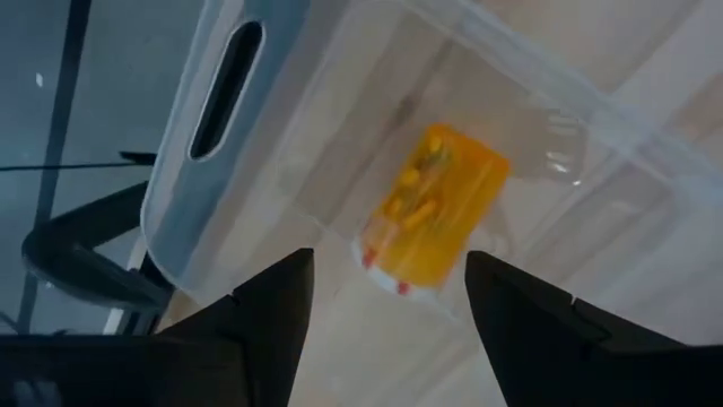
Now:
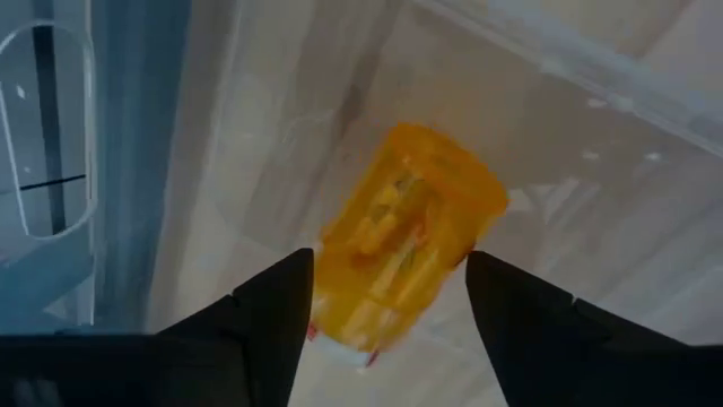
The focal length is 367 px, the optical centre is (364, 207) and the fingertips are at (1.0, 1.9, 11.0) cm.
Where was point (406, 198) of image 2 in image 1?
[434, 178]
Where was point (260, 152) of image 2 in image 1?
[322, 141]
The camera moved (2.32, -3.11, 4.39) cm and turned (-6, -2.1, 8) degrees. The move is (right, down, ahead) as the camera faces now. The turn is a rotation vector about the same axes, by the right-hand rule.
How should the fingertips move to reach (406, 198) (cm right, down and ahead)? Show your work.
In image 1: (434, 178)
Lens distortion: small
With the camera's turn undone = (434, 178) rotated by (6, 2.1, -8) degrees = (442, 128)
Parallax in y = 128 - 198 = -70 px
Pixels from centre = 128 - 207 = -79 px
Depth = (focal length × move down - pixels from centre × move ahead) / parallax = (367 × (-3.11) - (-79) × 4.39) / (-70) = (-1141.37 - (-346.81)) / (-70) = -794.56 / (-70) = 11.4 cm
Right of the camera = (x - centre x) × depth / focal length = (406 - 364) × 11.4 / 367 = 1.3 cm
Down from the camera = (y - centre y) × depth / focal length = (198 - 207) × 11.4 / 367 = -0.3 cm
From the fingertips = (right, down, depth) - fingertips = (1.3, -0.3, 11.4) - (1.0, 1.9, 11.0) = (0.3, -2.2, 0.4) cm
Between the fingers? no
